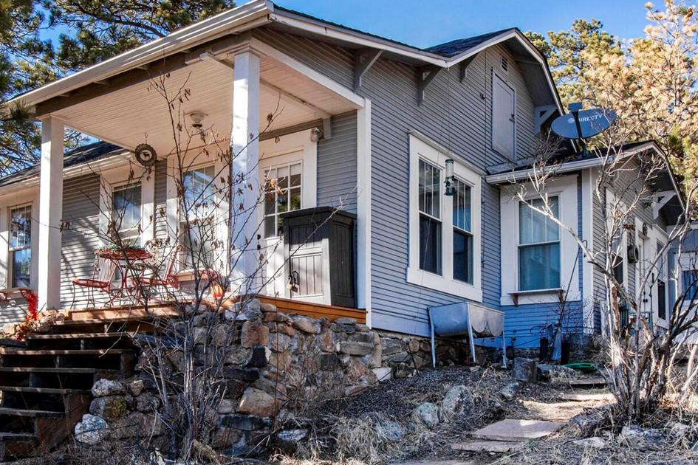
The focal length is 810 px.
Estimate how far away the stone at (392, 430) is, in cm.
623.0
